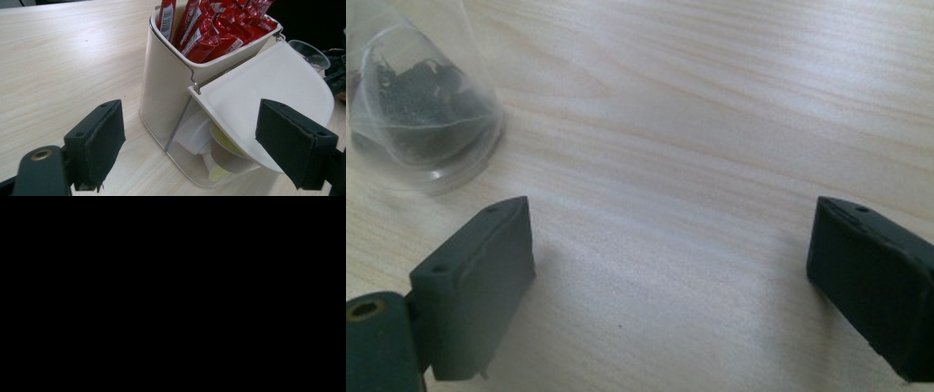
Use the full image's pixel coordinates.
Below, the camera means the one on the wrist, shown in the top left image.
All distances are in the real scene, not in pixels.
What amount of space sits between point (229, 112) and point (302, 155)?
0.215 ft

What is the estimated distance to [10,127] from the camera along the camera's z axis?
0.20 metres

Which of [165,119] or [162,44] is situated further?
[165,119]

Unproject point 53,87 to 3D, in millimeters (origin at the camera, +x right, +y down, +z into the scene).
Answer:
(-161, -14, 237)

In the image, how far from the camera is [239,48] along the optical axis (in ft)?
0.49

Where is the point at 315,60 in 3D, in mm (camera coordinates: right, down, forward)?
(234, -61, 289)

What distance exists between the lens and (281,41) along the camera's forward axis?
0.22m

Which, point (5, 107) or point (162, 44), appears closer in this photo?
point (162, 44)

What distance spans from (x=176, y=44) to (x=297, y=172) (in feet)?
0.46

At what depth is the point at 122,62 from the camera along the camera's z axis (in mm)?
298

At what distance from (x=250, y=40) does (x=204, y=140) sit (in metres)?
0.10

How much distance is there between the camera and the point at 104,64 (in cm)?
28.4

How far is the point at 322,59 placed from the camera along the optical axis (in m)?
0.29

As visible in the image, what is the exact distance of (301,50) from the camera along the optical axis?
297mm

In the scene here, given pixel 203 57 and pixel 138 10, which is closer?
pixel 203 57

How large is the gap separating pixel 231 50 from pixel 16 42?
0.32 metres

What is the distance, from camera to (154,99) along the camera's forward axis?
181 mm
